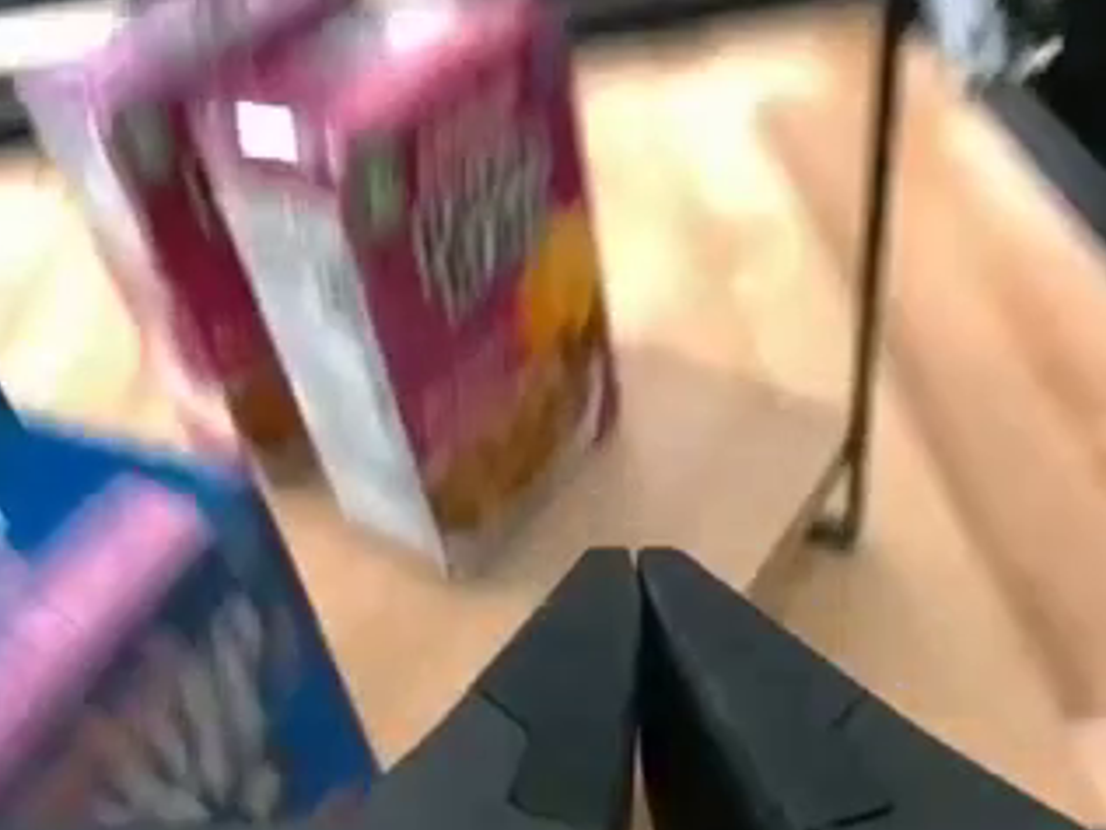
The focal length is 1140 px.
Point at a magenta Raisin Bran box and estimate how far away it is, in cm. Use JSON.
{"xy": [386, 145], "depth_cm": 22.0}
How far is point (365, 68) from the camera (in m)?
0.23
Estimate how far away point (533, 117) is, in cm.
24.8
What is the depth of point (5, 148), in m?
0.63
